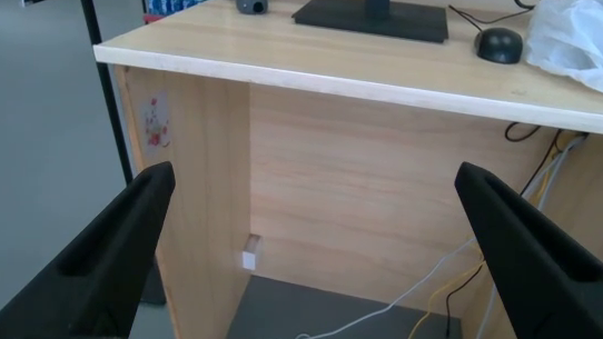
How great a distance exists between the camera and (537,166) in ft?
2.77

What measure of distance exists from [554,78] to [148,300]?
1173 millimetres

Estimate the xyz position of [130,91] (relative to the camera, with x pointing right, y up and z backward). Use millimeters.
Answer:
(-212, 96, -447)

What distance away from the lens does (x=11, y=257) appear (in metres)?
1.32

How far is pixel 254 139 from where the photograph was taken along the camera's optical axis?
943 mm

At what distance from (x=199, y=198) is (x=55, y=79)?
2.27m

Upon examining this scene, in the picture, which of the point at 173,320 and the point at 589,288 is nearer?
the point at 589,288

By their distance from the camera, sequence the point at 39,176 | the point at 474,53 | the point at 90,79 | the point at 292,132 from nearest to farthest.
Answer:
the point at 474,53
the point at 292,132
the point at 39,176
the point at 90,79

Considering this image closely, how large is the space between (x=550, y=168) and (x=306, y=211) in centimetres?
60.0

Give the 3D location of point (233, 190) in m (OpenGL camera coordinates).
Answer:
(-0.172, -0.055, -0.902)

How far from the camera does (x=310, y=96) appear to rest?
85.1 centimetres

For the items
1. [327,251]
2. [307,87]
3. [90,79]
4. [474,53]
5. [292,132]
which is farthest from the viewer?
[90,79]

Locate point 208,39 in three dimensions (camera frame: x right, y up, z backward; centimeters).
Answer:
(-11.6, 16.1, -45.6)

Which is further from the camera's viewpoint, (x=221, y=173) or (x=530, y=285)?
(x=221, y=173)

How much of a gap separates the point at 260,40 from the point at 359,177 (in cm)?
55.7

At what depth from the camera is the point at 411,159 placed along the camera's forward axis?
894 mm

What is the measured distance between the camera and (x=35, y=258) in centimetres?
132.0

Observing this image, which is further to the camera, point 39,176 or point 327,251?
point 39,176

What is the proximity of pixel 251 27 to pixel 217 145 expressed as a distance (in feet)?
0.98

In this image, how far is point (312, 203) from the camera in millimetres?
1032

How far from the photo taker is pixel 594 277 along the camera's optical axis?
84 millimetres

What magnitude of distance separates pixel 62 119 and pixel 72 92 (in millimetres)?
295

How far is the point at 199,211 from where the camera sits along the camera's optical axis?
734 millimetres
